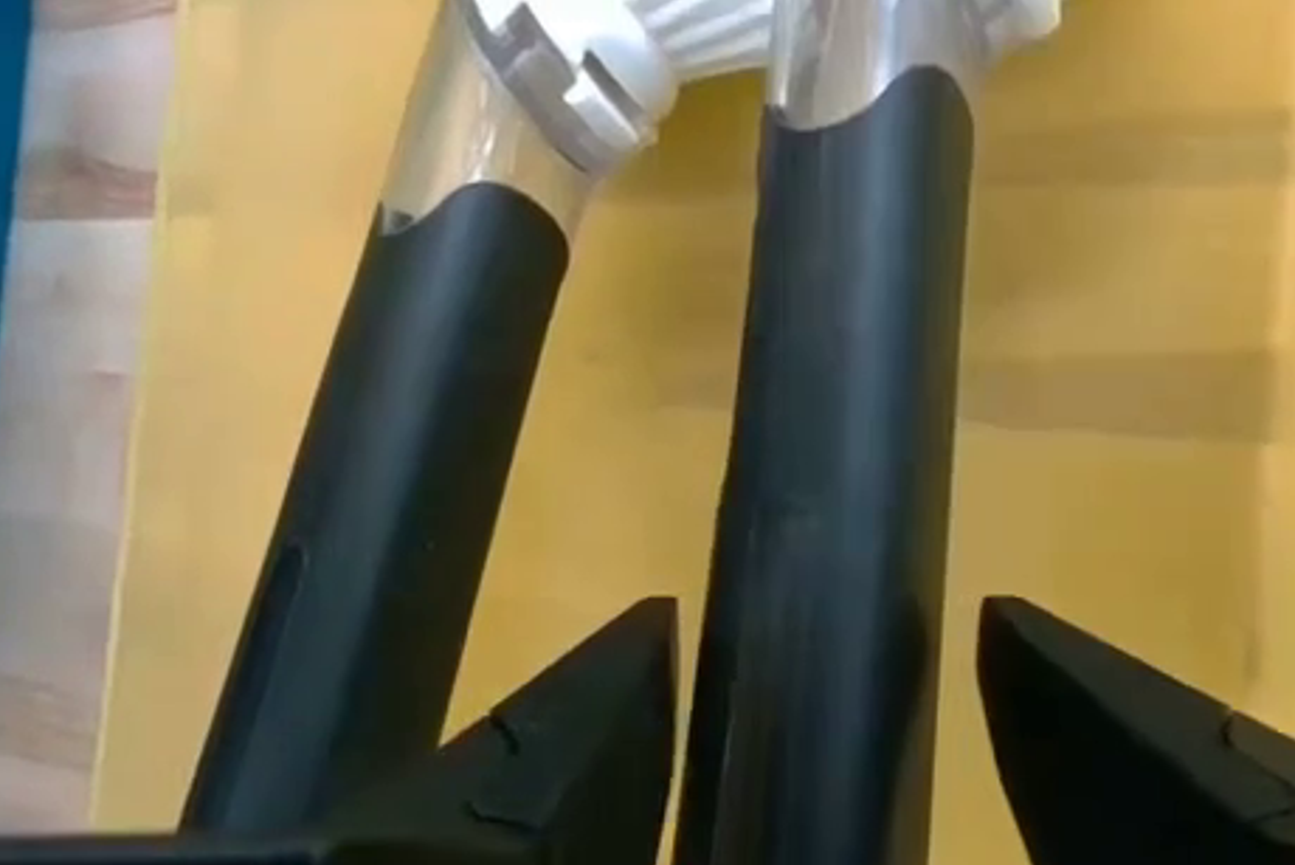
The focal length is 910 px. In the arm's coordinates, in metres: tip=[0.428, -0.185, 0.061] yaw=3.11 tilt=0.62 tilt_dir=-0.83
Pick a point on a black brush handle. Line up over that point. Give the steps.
Black brush handle: pixel (829, 390)
Spot straight below the gripper: (846, 628)
Error right in the image ≈ -0.001 m
Error up in the image ≈ 0.029 m
Image right, in the arm's axes = (cos(yaw), sin(yaw)) = (cos(3.11), sin(3.11)) = (-1.000, 0.032)
Image up, in the arm's axes = (-sin(yaw), cos(yaw)) = (-0.032, -1.000)
Move = error right × image right + error up × image up = -0.001 × (-1.000, 0.032) + 0.029 × (-0.032, -1.000) = (0.000, -0.029) m
Goal = tip + move = (0.428, -0.185) + (0.000, -0.029) = (0.428, -0.214) m
Distance to move = √(0.000² + (-0.029)²) = 0.029 m
Lined up before the move (within 0.02 m)? 0.029 ≥ 0.02, so no
